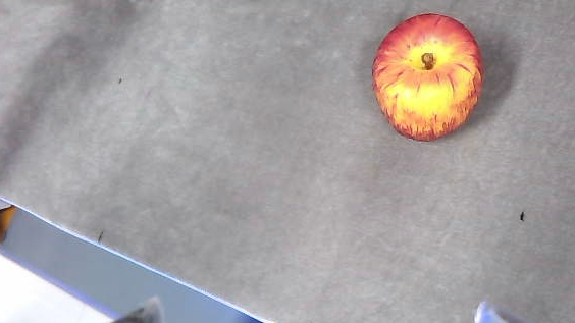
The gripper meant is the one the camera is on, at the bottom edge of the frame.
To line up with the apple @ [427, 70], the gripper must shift right.
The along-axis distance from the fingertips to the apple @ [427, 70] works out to 0.181 meters.
